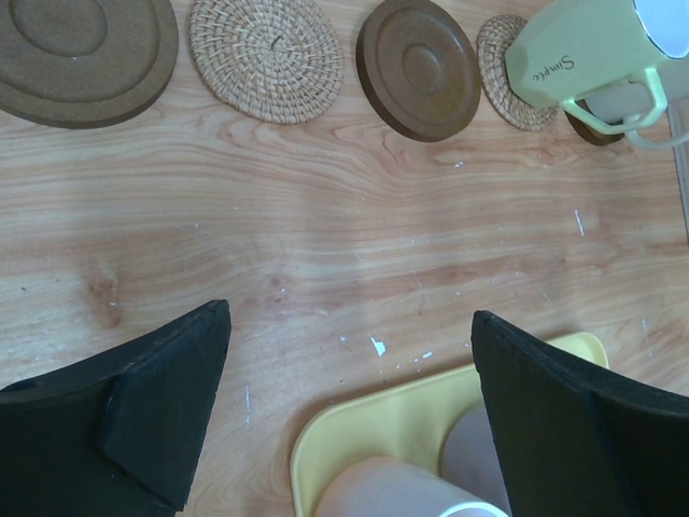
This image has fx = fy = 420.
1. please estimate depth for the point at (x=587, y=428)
Its depth is about 0.075 metres.
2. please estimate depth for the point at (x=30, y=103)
Its depth is about 0.198 metres.
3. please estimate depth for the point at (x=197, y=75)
Its depth is about 0.245 metres.
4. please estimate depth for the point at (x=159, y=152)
Its depth is about 0.232 metres.
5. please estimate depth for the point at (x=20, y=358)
Its depth is about 0.195 metres.
